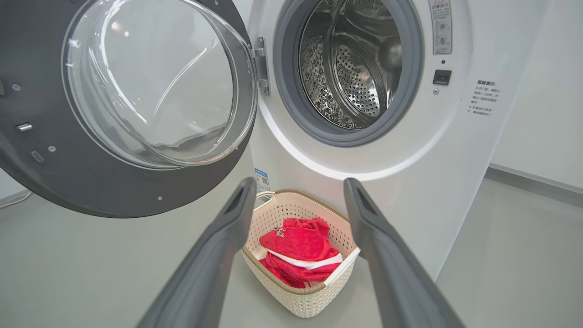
**camera-to-white wall at (538, 91) minus camera-to-basket at (296, 296)? Roughly is fine.**
24 centimeters

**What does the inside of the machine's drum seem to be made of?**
It seems to be made of shiny perforated metal.

**depth from camera for pixel (373, 148)
Roughly is fine.**
46 centimeters

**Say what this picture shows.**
It shows a robot or hand-held gripper in front of an open washing machine, with a basket of red laundry on the floor.

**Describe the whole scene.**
A white front-loading washing machine stands with its round door swung open on a smooth grey floor. Below the opening is a cream basket holding red and white fabric. Two dark gripper fingers reach in from the bottom of the view.

**Depth to pixel (96, 249), please. Roughly is fine.**
68 centimeters

